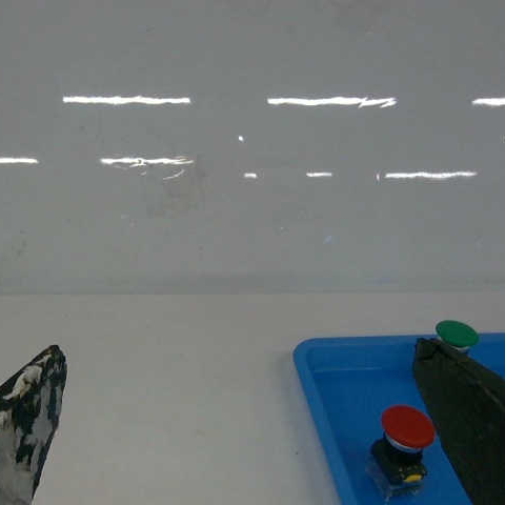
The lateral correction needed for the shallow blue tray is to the right.
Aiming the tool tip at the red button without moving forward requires 6in to the right and 8in down.
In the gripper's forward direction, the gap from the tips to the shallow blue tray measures 10in.
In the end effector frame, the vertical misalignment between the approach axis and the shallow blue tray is 11in down.
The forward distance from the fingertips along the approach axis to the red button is 5in.
